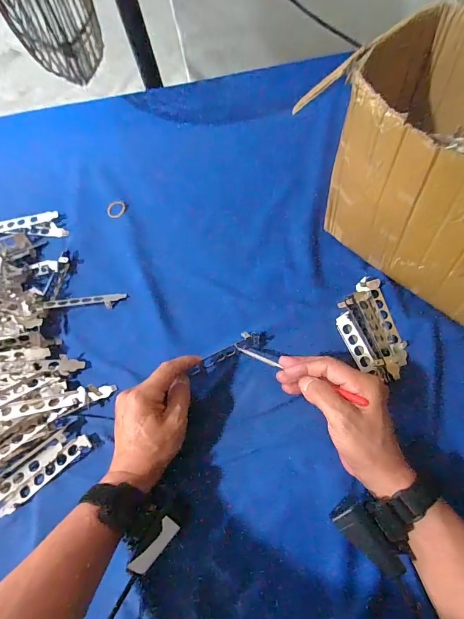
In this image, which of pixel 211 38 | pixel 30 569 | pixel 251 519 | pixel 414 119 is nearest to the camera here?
pixel 30 569

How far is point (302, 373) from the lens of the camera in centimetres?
33.5

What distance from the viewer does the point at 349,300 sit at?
0.433 m

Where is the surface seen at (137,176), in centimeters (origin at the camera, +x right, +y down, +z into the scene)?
(-15.4, -21.3, 65.1)

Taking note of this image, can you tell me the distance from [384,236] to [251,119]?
41.5cm

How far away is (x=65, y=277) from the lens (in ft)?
1.764

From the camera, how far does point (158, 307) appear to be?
493 mm

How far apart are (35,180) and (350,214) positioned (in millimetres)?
541

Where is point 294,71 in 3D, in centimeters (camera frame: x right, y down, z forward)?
(13.3, -46.2, 77.6)

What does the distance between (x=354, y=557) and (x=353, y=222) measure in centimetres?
37.7

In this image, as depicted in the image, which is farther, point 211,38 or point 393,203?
point 211,38

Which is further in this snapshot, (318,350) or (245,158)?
(245,158)

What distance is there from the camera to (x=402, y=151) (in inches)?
13.02

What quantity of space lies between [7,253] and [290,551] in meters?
0.553

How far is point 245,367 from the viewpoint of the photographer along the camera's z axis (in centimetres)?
42.1

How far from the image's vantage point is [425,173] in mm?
323

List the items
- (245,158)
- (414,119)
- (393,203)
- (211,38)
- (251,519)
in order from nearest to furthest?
(251,519), (393,203), (414,119), (245,158), (211,38)

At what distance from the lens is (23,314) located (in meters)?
0.490

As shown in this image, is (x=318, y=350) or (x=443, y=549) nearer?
(x=443, y=549)

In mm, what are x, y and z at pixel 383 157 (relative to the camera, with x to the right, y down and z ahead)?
(149, -142, 351)

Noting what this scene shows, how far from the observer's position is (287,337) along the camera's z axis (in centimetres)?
44.1

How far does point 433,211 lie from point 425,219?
1.3 centimetres
